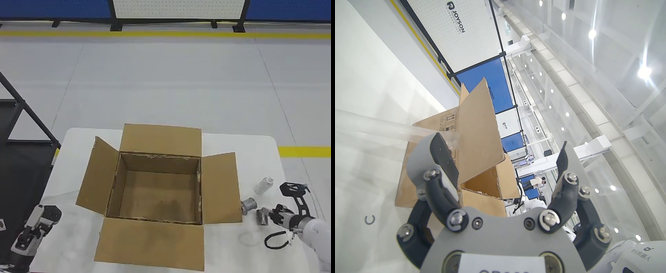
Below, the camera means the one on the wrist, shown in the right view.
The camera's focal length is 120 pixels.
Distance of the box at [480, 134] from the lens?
0.8 feet
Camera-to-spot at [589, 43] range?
13.6 feet
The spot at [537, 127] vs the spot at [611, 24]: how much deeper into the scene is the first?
12.5 feet
